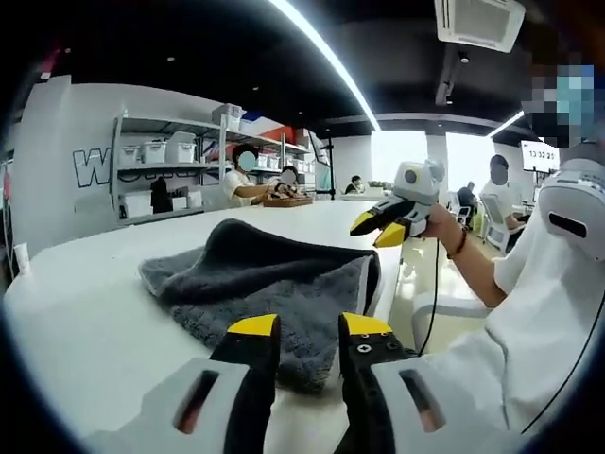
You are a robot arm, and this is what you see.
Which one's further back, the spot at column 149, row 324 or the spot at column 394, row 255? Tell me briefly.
The spot at column 394, row 255, by depth.
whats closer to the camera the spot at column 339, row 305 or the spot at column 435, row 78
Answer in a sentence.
The spot at column 339, row 305 sits closer.
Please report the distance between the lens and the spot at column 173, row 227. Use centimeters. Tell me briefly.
73.9 centimetres from the camera.
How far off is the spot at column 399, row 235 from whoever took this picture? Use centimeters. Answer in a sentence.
Its depth is about 24.5 centimetres.
